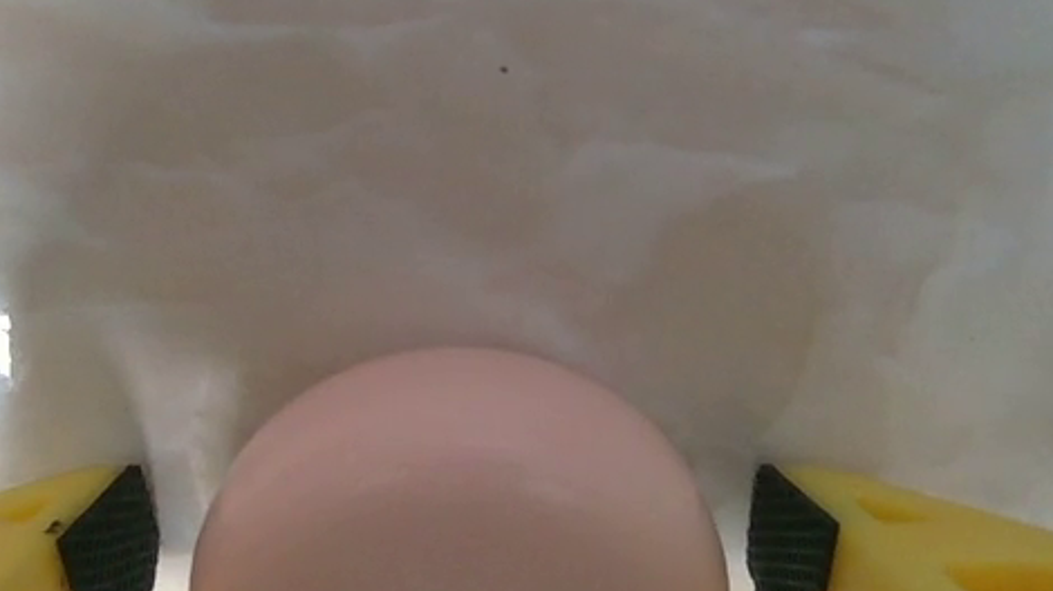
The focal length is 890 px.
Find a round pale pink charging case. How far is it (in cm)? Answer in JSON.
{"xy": [455, 527], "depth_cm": 7.3}
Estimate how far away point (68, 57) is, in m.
0.08
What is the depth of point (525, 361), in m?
0.08
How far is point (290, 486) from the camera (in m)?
0.07
